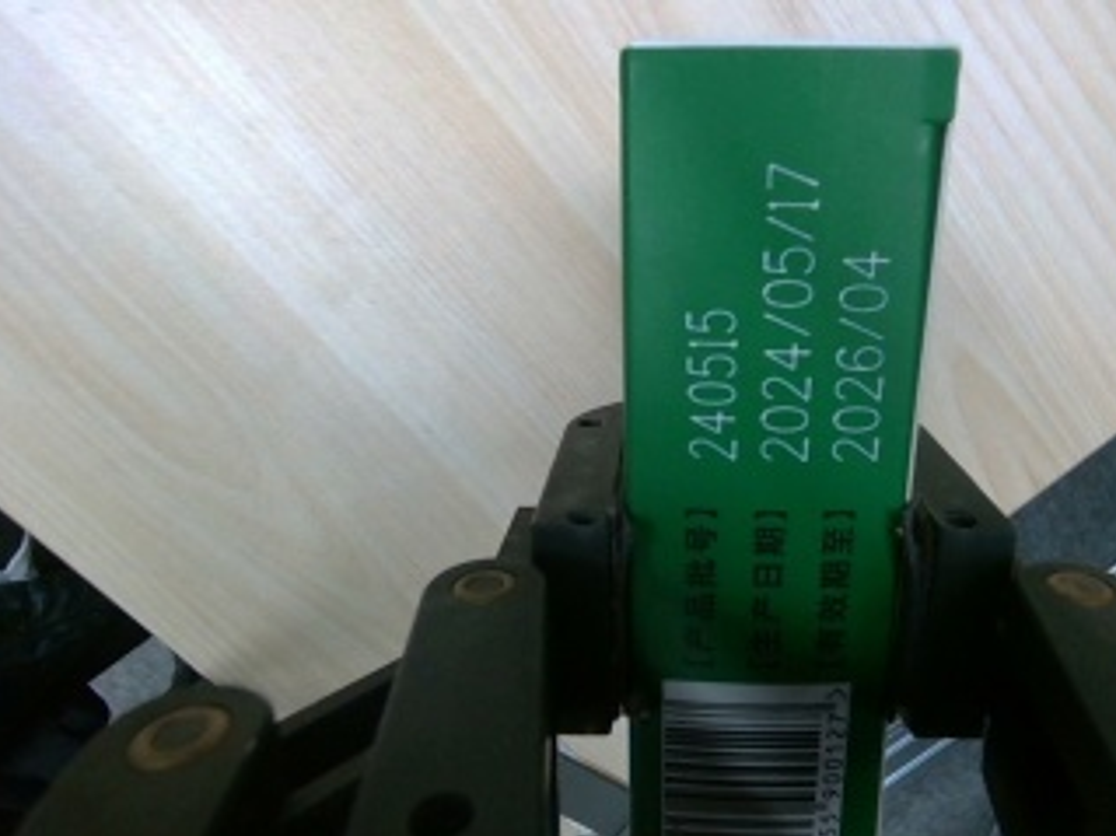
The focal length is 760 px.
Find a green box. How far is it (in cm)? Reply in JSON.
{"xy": [781, 134], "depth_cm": 6.7}
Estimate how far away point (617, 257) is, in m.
0.222
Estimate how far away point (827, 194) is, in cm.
6.8
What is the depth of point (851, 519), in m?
0.077
